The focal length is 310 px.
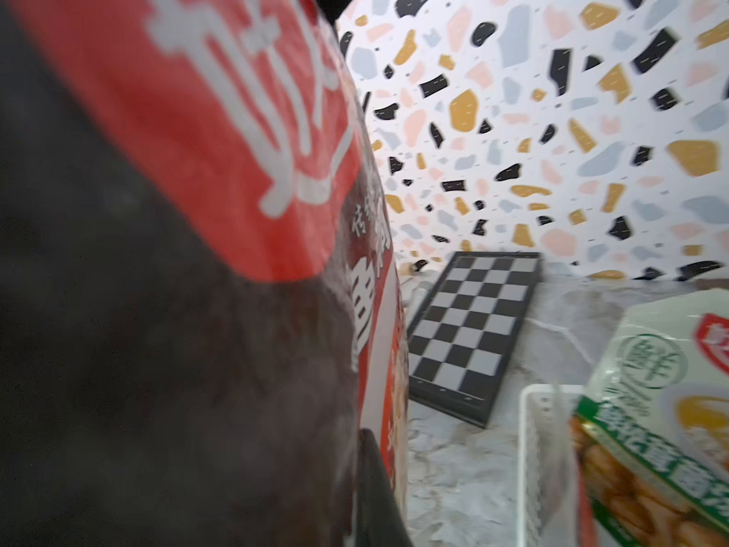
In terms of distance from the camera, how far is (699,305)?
0.296m

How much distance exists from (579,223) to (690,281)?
0.176 metres

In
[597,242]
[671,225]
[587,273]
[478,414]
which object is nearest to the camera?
[478,414]

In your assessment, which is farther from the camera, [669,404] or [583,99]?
[583,99]

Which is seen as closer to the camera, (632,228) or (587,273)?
(632,228)

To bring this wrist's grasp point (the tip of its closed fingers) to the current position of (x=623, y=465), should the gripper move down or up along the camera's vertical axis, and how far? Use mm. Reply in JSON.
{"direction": "down", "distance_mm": 128}

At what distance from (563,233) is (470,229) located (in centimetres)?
17.3

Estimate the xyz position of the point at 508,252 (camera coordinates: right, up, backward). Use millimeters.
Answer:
(307, 42, -668)

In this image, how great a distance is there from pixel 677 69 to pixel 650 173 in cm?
12.8

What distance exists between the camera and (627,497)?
31.2 centimetres

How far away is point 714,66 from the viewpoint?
1.260 feet

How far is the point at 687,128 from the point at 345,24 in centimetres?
55.8

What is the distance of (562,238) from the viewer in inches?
23.48

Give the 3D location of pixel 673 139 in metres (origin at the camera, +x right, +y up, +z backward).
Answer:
(0.425, 0.173, -0.438)

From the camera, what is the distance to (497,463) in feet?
1.351

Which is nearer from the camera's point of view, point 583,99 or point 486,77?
point 583,99

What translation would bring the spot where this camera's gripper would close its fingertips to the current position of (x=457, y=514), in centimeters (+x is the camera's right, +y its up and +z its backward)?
(11.8, -22.8, -29.1)

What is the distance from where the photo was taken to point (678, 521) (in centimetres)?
27.9

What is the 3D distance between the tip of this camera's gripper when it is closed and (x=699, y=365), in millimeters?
366

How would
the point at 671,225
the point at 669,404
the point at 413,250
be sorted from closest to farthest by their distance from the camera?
the point at 669,404 → the point at 671,225 → the point at 413,250

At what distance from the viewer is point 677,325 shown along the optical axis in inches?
12.12

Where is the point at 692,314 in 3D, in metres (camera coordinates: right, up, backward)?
(0.307, -0.036, -0.299)

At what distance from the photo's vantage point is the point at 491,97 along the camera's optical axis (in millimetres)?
525

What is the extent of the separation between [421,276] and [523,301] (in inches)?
11.31

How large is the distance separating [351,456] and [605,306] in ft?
1.977

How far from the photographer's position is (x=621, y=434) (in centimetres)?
32.5
